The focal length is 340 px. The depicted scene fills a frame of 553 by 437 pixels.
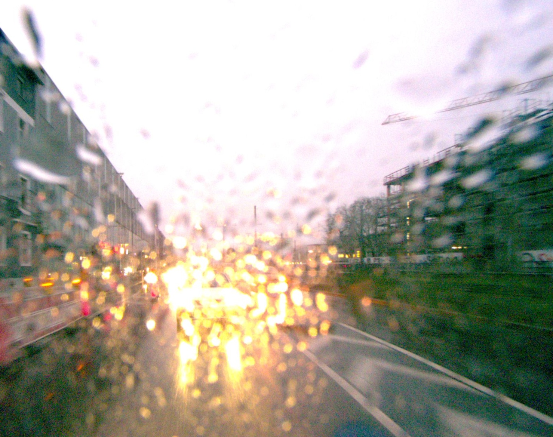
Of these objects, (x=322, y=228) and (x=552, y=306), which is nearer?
(x=552, y=306)

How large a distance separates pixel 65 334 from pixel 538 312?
1319 centimetres

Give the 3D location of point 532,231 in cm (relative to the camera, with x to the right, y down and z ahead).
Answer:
(3218, 243, 5371)

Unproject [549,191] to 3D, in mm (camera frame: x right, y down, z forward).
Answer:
(32398, -2553, 51952)

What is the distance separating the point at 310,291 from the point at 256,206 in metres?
29.8

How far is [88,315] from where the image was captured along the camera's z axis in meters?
8.57

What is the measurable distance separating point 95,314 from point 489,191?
64425 mm

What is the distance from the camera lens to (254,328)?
8580mm

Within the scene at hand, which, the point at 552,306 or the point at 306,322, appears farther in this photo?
the point at 552,306

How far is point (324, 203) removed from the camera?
24.7 m

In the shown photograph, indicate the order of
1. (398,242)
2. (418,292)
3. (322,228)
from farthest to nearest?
1. (398,242)
2. (322,228)
3. (418,292)

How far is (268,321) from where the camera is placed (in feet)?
30.2

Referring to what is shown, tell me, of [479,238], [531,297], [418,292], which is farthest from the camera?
[479,238]

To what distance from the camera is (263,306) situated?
11867 mm

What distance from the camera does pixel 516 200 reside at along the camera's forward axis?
5621 cm

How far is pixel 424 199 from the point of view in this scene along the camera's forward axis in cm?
7443

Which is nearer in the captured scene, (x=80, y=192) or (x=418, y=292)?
(x=418, y=292)

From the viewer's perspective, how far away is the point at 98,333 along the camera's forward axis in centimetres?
860

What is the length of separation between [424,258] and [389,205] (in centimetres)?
2594

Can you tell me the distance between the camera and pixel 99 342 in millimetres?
8486

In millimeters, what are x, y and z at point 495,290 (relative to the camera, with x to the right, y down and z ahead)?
(10770, 3909, 20070)

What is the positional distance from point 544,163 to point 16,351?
6142cm

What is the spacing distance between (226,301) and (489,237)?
59.3 metres
